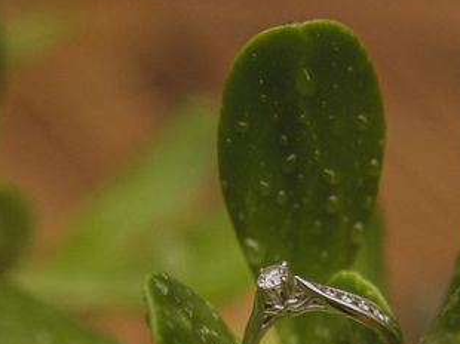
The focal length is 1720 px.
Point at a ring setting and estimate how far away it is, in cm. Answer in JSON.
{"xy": [303, 301], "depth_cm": 21.4}
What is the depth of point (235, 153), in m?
0.224
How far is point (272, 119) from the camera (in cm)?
22.2
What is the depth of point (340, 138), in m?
0.226
